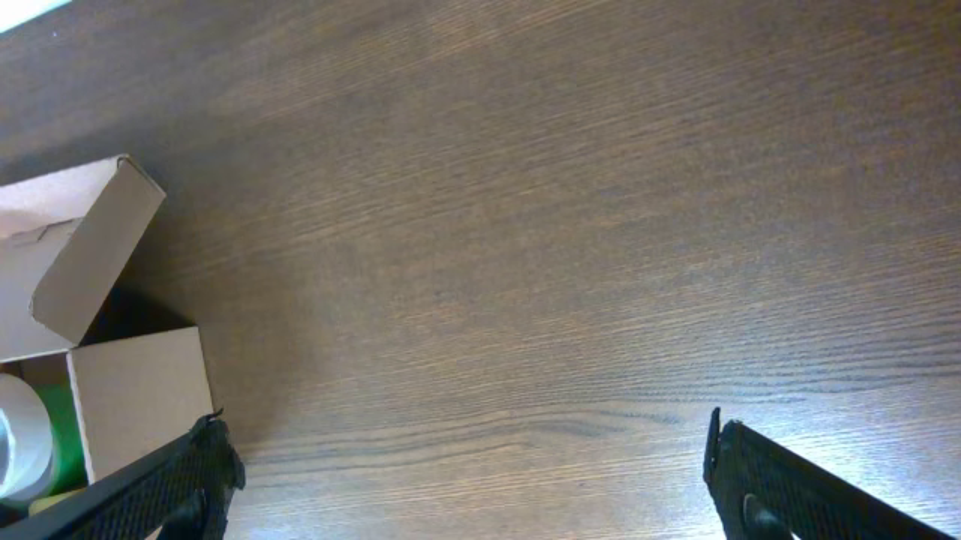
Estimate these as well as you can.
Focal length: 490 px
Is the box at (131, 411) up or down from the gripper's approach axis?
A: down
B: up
A: down
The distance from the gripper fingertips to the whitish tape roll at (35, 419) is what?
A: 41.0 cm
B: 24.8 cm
A: 41.0 cm
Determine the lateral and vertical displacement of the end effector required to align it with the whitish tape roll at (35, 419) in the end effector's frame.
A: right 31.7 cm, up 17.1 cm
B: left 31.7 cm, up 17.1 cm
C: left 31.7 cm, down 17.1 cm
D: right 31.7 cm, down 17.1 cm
C: left 31.7 cm, down 17.1 cm
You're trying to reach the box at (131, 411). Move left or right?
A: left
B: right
A: left
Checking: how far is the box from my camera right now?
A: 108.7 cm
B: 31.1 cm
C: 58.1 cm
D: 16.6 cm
B: 31.1 cm
